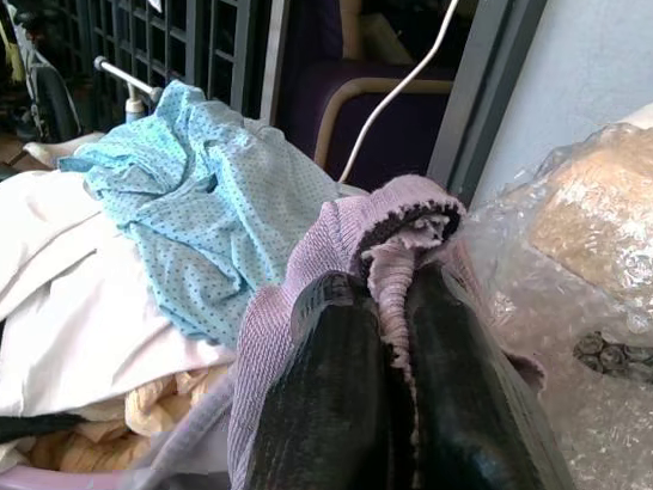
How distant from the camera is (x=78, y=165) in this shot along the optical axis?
0.47 metres

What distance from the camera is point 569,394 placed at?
0.22 m

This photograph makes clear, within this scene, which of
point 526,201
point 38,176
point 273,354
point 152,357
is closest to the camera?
point 273,354

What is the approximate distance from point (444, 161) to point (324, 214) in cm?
80.4

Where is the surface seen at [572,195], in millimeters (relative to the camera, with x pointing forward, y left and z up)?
(217, -112, 22)

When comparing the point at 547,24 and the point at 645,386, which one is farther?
the point at 547,24

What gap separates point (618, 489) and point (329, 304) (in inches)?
8.11

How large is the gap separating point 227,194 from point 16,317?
0.17m

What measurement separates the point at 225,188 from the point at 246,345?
1.059 ft

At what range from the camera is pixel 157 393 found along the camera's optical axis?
0.30 m

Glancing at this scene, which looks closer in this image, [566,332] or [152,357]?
[566,332]

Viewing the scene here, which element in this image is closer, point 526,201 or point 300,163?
point 526,201

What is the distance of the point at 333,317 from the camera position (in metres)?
0.07

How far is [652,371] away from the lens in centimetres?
19.3

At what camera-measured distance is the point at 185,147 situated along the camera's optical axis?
465mm

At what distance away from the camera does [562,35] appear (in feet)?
2.31

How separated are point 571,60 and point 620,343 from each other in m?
0.64

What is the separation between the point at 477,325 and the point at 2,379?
330mm

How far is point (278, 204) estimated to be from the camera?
401mm

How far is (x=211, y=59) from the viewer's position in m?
1.42

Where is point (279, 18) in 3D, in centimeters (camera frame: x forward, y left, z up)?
(135.4, 12.9, 62.4)

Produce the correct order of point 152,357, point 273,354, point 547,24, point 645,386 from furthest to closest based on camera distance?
point 547,24 → point 152,357 → point 645,386 → point 273,354

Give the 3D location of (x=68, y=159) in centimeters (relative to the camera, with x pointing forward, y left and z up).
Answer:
(47.3, 24.5, 8.1)
